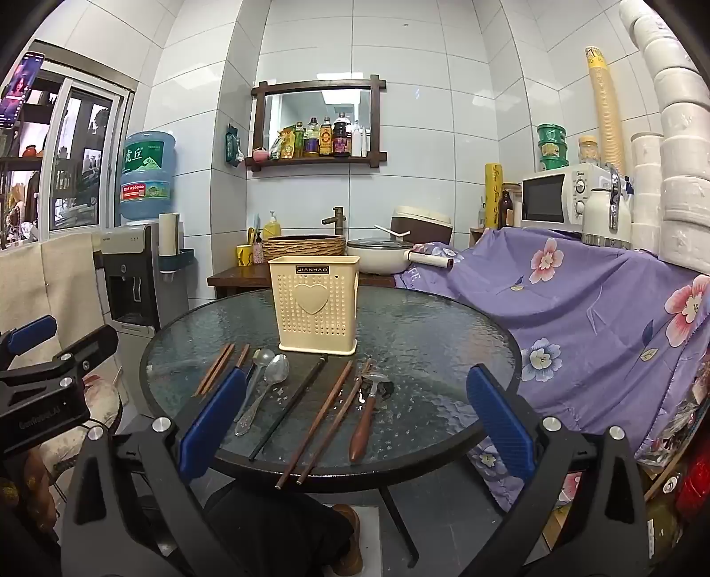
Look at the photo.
Query: Depth estimate for the spot at pixel (230, 390), please. Answer in a sentence.
Result: From the viewpoint of this photo, the spot at pixel (230, 390) is 4 inches away.
Query: Which of these is closer to the viewer: the spot at pixel (538, 222) or the spot at pixel (512, 389)? Answer in a sentence.
Result: Between the spot at pixel (538, 222) and the spot at pixel (512, 389), the one closer to the camera is the spot at pixel (512, 389).
Query: Please compute the straight-line distance between the spot at pixel (488, 312) and the spot at pixel (564, 263). Answer in a sentence.
Result: The distance of the spot at pixel (488, 312) from the spot at pixel (564, 263) is about 12 inches.
Query: Who's farther from the camera here, the spot at pixel (488, 312) or the spot at pixel (459, 233)? Answer in a sentence.
Result: Checking the spot at pixel (488, 312) against the spot at pixel (459, 233), the farther from the camera turns out to be the spot at pixel (459, 233).
